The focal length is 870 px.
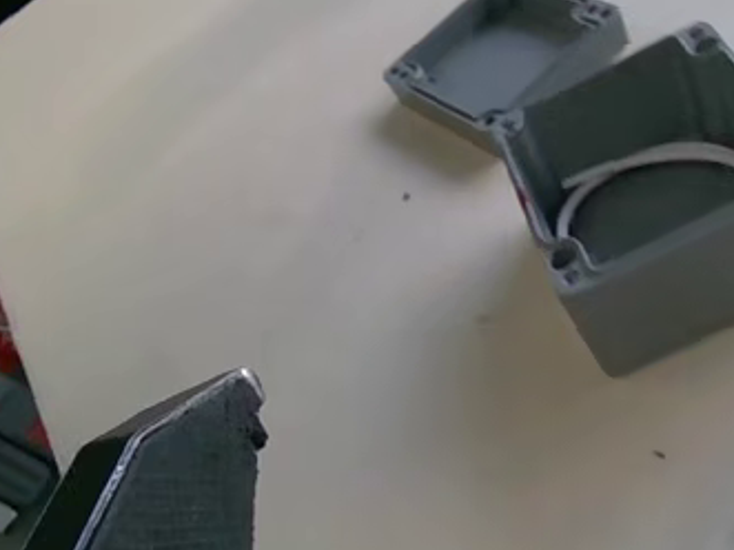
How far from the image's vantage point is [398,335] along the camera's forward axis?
0.972 feet

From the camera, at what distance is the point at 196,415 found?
9.5 cm

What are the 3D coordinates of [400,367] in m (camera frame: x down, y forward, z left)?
(0.030, 0.286, -0.011)

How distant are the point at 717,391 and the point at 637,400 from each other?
22 millimetres

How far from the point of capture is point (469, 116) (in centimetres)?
33.2

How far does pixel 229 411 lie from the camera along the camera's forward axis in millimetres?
102

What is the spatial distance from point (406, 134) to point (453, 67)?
3.4cm

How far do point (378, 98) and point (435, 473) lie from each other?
20.1 cm

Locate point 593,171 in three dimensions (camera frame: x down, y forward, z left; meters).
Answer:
(-0.032, 0.266, -0.071)

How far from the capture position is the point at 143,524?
80mm

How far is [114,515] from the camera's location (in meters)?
0.079

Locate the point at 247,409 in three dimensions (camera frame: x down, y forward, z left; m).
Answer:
(0.016, 0.107, 0.014)

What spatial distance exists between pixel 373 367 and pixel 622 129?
0.111m

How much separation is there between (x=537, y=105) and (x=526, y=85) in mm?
81

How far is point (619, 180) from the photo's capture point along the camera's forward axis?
0.263 metres

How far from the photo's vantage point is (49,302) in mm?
423

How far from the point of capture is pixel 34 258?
0.455 meters
